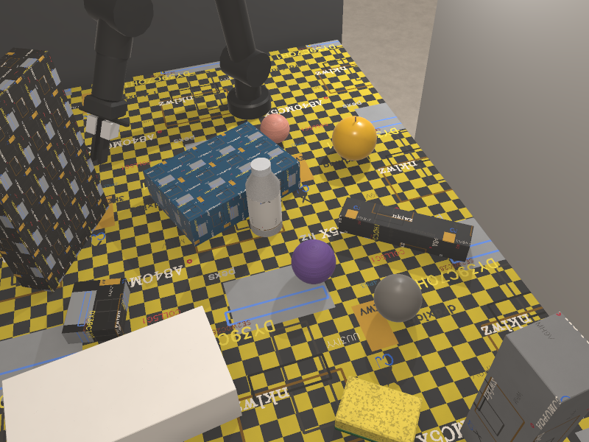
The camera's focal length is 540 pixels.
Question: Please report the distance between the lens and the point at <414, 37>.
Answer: Around 323.5 cm.

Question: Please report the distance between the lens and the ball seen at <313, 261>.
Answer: Around 76.5 cm.

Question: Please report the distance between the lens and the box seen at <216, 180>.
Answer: Around 88.8 cm.

